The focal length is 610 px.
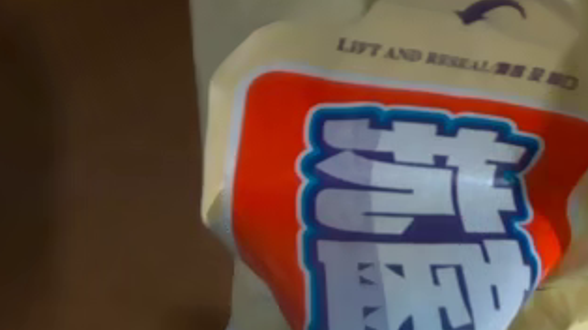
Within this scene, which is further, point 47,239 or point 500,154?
point 47,239

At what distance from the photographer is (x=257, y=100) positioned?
82mm

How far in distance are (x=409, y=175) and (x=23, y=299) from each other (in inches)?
10.39

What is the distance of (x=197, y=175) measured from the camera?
31.0 centimetres

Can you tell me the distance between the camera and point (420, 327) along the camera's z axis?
0.071 meters

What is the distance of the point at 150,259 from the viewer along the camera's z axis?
30.3 centimetres

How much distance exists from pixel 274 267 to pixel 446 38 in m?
0.036

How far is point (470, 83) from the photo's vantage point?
0.252 ft

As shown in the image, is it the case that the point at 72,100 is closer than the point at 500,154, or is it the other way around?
the point at 500,154

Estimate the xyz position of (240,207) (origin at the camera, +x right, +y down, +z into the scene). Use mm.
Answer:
(-7, 5, 84)

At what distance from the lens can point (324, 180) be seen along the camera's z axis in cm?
8.0

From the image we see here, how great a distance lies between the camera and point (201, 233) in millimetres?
307

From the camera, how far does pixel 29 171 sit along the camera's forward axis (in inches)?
12.13

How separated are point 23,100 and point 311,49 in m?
0.267

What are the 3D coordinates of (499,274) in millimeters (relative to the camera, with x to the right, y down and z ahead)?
(26, 14, 74)

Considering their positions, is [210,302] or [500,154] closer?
[500,154]

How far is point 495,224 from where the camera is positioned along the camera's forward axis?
7.7cm

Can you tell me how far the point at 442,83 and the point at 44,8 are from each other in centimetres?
28.9

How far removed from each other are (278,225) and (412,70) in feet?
0.087

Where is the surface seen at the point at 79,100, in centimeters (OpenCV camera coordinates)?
(-10.2, -3.2, 31.3)

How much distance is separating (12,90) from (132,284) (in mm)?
109
